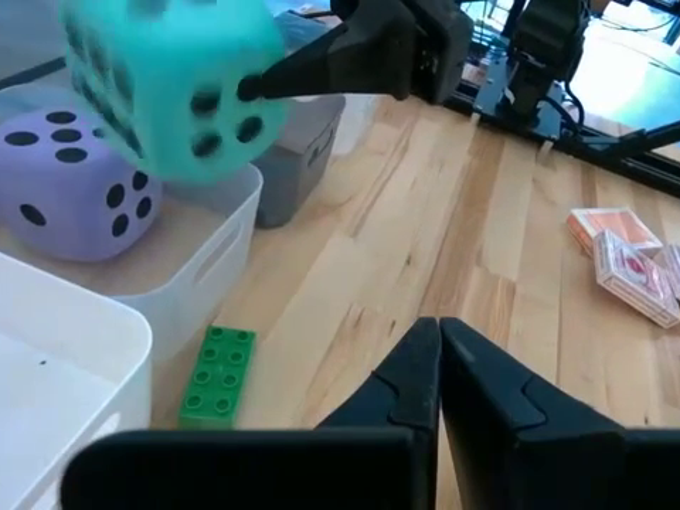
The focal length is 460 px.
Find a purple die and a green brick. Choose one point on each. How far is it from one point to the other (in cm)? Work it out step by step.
Purple die: pixel (72, 199), depth: about 28.1 cm
Green brick: pixel (210, 401), depth: about 26.8 cm
Difference in the image plane: about 15.1 cm
Depth difference = 28.1 - 26.8 = 1.3 cm
Total distance = sqrt(difference in the image plane^2 + depth difference^2) = sqrt(15.1^2 + 1.3^2) = 15.2 cm
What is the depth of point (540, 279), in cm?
44.6
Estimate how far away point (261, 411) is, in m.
0.29
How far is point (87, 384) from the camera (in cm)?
27.2
